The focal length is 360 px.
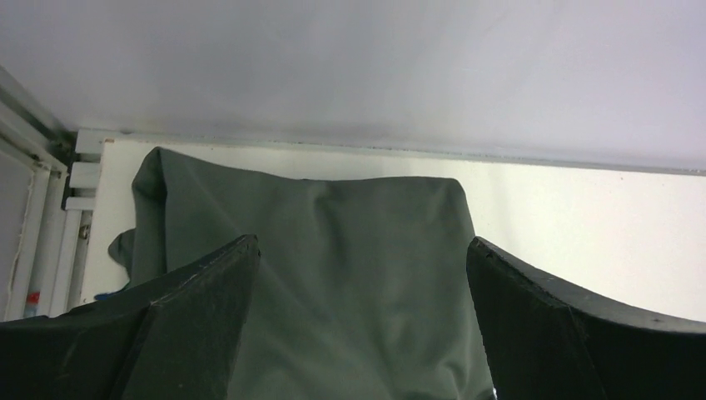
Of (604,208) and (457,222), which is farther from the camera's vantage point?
(604,208)

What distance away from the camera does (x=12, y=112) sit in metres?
0.246

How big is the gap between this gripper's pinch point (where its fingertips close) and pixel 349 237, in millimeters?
89

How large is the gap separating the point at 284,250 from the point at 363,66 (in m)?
0.134

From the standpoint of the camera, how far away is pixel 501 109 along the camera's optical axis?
30.9cm

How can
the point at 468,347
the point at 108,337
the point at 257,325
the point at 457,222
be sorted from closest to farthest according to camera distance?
the point at 108,337, the point at 257,325, the point at 468,347, the point at 457,222

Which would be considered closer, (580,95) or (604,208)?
(580,95)

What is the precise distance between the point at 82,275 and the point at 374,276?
23.2 cm

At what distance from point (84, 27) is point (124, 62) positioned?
0.031 metres

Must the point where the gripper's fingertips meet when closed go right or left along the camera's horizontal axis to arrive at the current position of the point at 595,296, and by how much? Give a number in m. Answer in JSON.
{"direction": "right", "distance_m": 0.058}

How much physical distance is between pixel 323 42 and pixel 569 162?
343 mm

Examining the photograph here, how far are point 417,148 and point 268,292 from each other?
8.70 inches

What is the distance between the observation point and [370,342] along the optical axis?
214 mm

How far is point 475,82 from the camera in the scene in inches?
10.58

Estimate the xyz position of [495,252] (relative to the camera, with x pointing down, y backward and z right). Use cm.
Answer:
(1.7, -12.1, 4.6)

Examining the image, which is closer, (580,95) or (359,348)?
(359,348)

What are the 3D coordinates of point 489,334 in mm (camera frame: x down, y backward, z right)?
(46, -121, 44)

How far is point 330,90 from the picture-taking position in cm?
27.1

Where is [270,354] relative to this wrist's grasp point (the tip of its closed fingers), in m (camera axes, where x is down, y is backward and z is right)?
(0.066, -0.049, -0.049)

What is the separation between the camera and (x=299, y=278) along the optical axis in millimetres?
223

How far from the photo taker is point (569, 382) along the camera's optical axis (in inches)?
2.94

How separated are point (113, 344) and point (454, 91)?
0.269m

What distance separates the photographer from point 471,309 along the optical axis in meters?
0.233

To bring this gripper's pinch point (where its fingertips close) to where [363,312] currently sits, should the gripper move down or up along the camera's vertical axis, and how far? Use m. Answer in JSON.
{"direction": "down", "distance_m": 0.049}

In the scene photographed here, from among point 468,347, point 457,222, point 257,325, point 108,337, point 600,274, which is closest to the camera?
point 108,337

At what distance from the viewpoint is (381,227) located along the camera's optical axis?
24.2cm

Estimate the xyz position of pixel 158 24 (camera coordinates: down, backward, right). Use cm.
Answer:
(-9.9, -20.1, -11.3)
